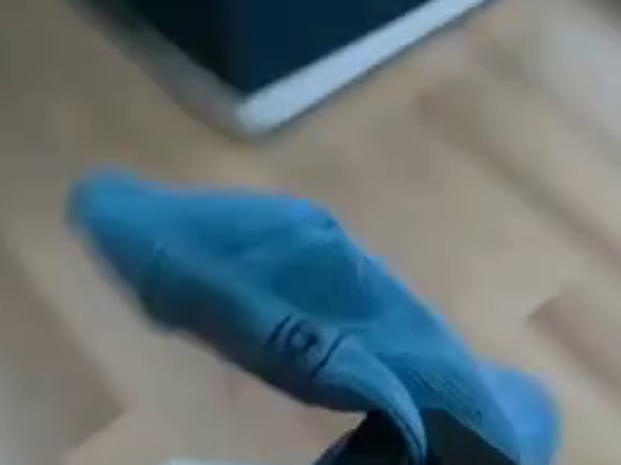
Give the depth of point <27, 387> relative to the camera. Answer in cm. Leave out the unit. 28.8
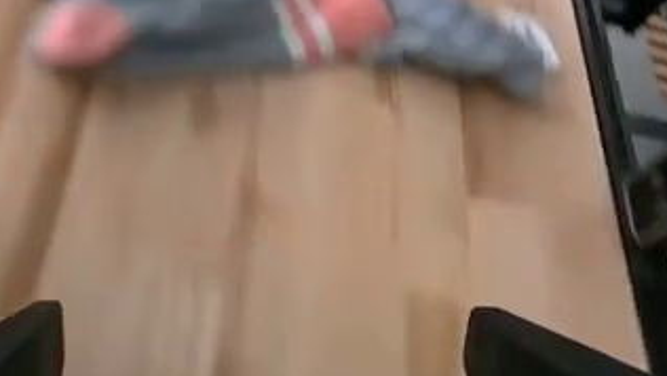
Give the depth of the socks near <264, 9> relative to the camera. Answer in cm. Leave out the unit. 45.6
